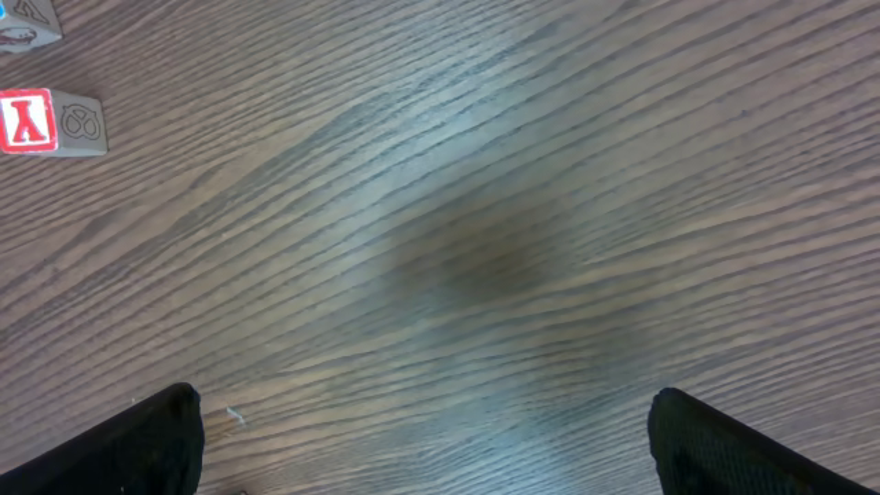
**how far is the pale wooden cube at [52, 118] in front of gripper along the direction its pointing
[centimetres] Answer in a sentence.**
The pale wooden cube at [52, 118] lies ahead of the gripper tips, along the gripper axis, by 14.8 cm.

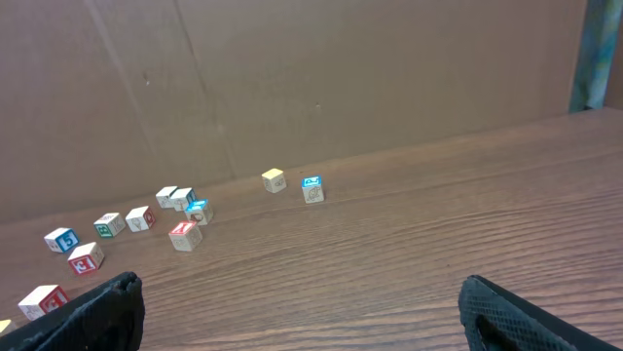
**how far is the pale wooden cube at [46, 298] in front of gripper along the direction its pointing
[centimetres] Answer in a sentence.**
The pale wooden cube at [46, 298] lies ahead of the gripper tips, along the gripper axis, by 20.6 cm.

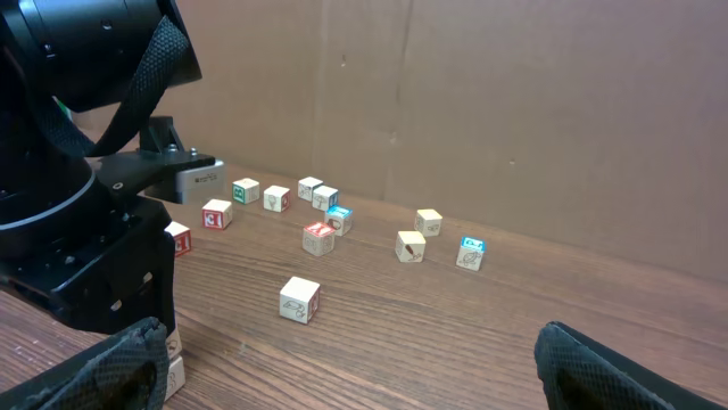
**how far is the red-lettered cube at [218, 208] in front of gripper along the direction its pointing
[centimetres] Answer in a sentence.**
The red-lettered cube at [218, 208] lies ahead of the gripper tips, along the gripper axis, by 37.4 cm.

